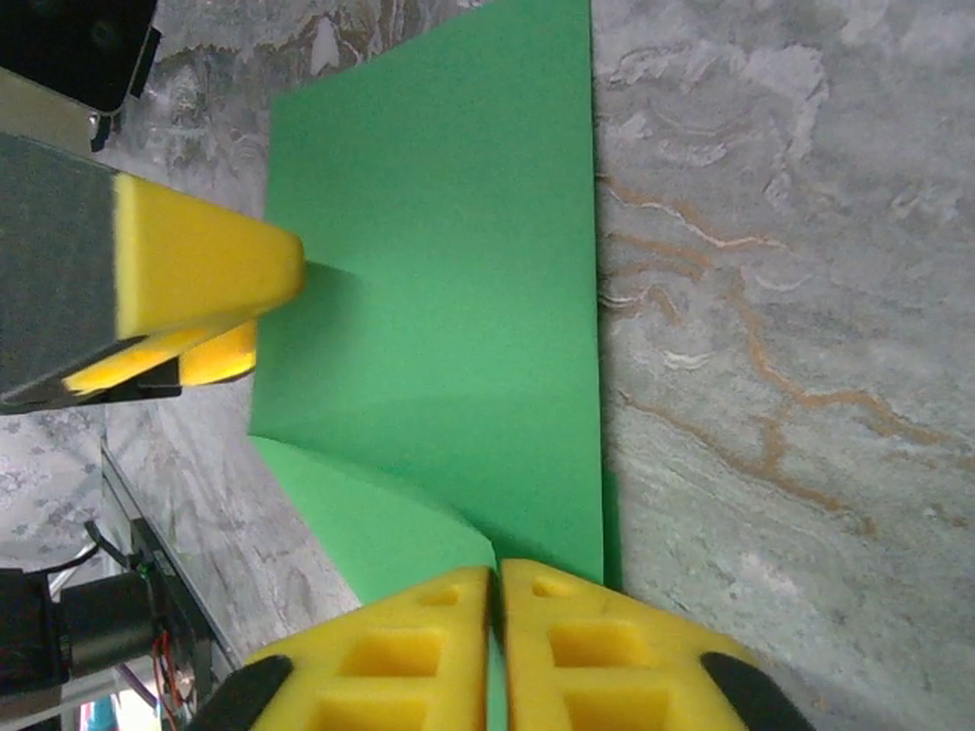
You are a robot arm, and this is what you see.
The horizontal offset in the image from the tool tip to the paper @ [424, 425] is 0.02 meters to the left.
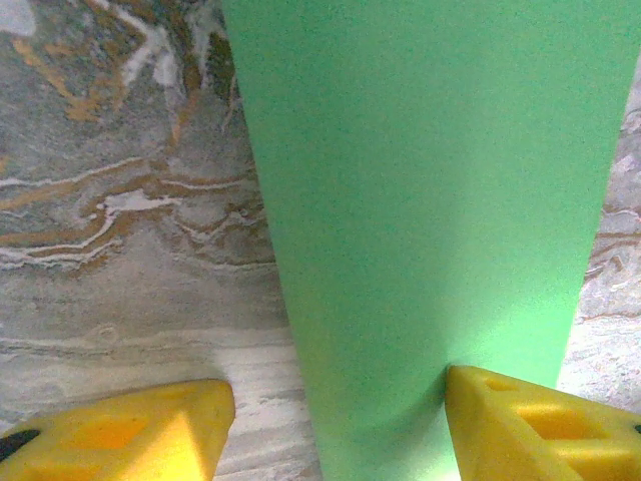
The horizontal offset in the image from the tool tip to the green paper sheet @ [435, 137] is 0.02 meters to the right.
